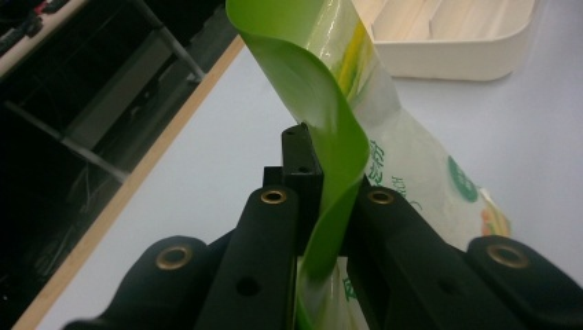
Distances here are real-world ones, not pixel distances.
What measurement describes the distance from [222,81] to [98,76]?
1.81 metres

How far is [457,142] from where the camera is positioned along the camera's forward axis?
236 mm

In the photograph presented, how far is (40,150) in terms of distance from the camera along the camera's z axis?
168.9cm

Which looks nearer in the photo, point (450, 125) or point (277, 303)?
point (277, 303)

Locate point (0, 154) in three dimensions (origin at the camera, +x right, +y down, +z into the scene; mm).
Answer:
(-1523, -56, 1553)

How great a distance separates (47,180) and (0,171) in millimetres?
213

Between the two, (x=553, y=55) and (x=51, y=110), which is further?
(x=51, y=110)

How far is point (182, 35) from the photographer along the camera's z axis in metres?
2.32

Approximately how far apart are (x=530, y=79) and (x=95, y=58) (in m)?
2.17

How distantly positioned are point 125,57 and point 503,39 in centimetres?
224.2

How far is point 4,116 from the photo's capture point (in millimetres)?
1258

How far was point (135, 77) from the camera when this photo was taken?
1658 millimetres

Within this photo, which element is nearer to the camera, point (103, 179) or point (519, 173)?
point (519, 173)

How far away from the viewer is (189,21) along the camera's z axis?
7.720 ft

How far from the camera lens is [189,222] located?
315mm

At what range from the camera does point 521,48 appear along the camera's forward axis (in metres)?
0.22

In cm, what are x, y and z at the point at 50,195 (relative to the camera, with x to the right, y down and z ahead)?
(-143.5, 18.2, 175.8)

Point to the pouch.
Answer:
(385, 157)
